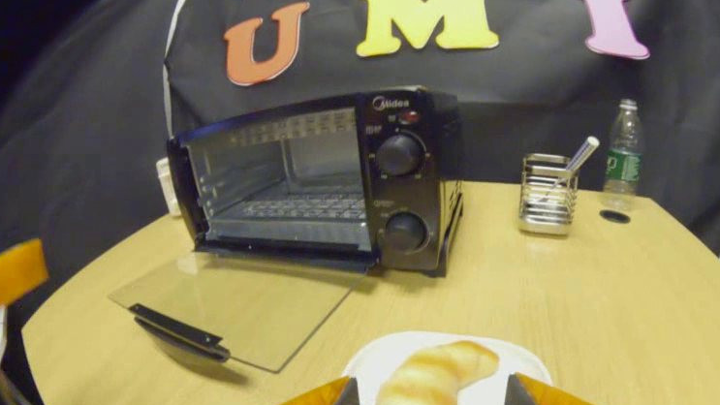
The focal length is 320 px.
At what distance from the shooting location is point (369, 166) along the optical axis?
270 millimetres

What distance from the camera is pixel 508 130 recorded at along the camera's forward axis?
2.212ft

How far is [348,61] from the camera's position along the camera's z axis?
0.761 meters

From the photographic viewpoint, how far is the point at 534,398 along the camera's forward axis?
85 mm

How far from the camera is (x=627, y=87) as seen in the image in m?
0.506

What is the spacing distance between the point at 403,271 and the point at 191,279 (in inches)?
11.11

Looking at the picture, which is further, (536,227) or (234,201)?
(234,201)

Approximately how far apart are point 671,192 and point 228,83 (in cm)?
134.5

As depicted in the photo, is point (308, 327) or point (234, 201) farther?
point (234, 201)

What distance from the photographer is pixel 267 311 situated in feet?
0.915

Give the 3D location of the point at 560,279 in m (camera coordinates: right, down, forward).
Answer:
(0.204, 0.084, 0.262)

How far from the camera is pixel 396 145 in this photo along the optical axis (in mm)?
245

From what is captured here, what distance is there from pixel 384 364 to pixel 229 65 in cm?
107.5

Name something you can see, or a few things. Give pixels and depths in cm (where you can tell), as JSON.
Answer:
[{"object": "metal utensil holder", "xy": [547, 192], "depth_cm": 35.9}, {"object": "water bottle", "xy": [623, 156]}]

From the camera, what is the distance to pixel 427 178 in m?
0.254

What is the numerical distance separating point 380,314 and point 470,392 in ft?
0.398

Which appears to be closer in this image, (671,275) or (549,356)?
(549,356)

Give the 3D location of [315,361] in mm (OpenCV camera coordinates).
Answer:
(-40, 133, 207)
